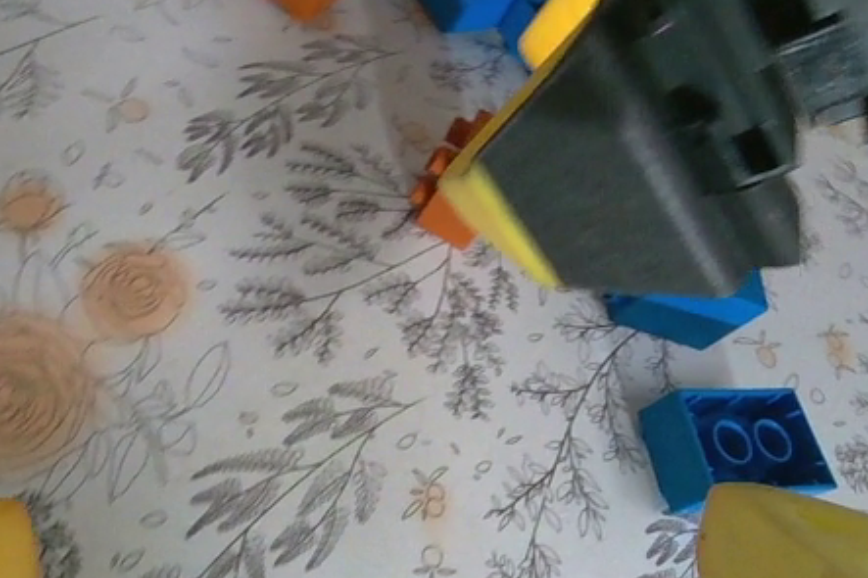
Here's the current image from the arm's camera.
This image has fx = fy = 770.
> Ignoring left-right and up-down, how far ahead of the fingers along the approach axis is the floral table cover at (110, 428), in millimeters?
79 mm
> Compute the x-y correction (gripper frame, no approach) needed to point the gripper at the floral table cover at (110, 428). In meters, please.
left by 0.061 m, then down by 0.048 m
